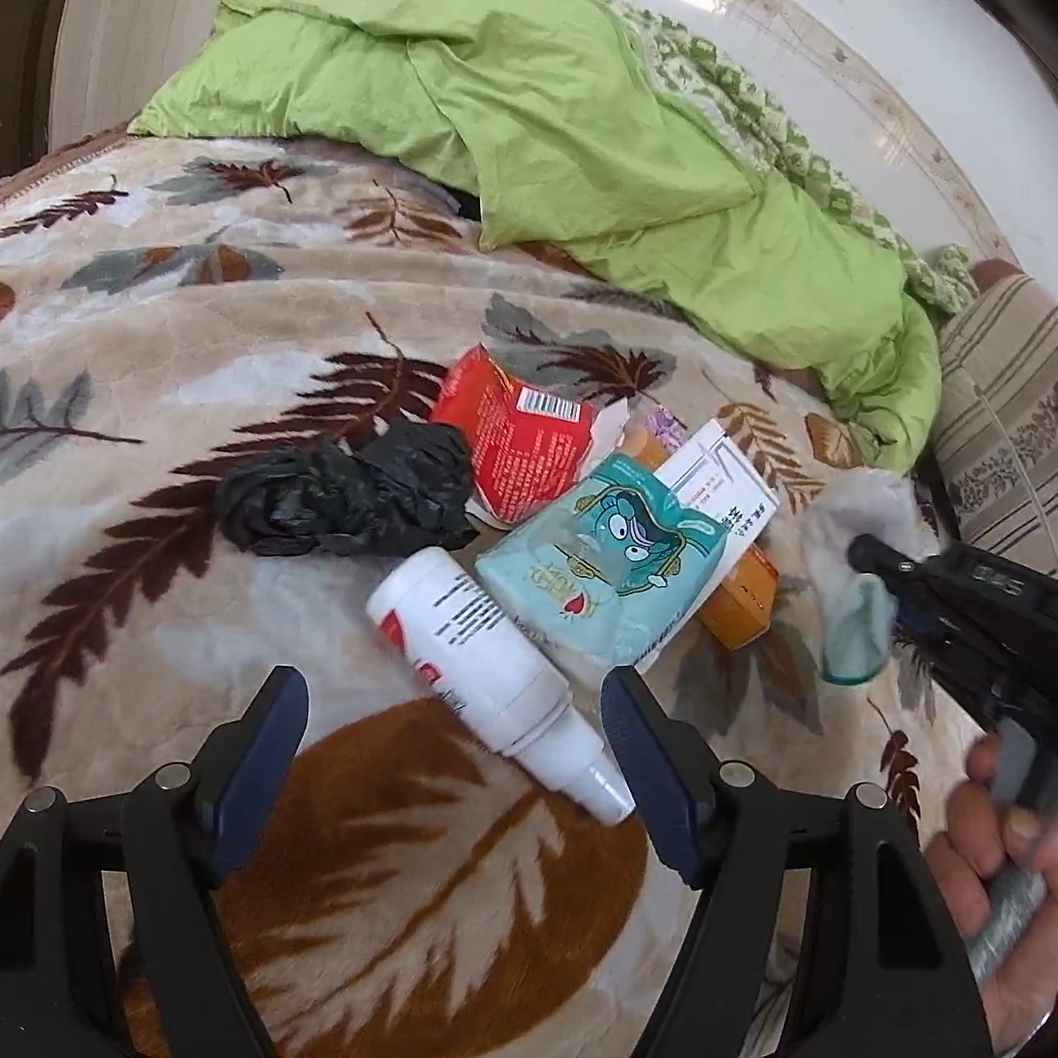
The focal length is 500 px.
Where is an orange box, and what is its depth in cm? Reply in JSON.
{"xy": [744, 603], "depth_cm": 18.7}
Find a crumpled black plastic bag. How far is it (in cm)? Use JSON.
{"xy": [345, 497], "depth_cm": 13.0}
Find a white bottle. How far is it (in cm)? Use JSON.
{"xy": [467, 644], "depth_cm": 12.8}
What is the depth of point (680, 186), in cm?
35.5
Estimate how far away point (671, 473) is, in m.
0.188
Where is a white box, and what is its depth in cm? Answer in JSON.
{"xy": [727, 489], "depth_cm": 18.8}
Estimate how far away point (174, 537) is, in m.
0.141
